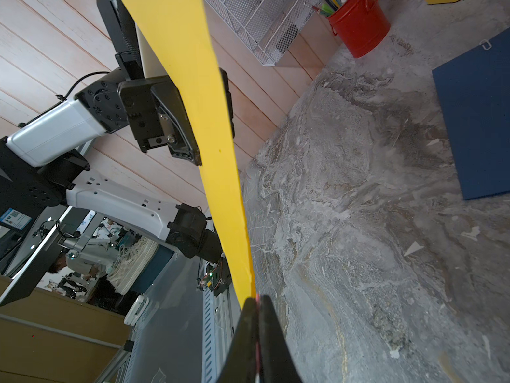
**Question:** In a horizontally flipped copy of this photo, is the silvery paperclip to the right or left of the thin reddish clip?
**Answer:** left

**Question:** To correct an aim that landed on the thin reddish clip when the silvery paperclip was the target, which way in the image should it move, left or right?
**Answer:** right

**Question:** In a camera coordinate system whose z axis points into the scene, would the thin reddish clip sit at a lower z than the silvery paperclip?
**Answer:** yes

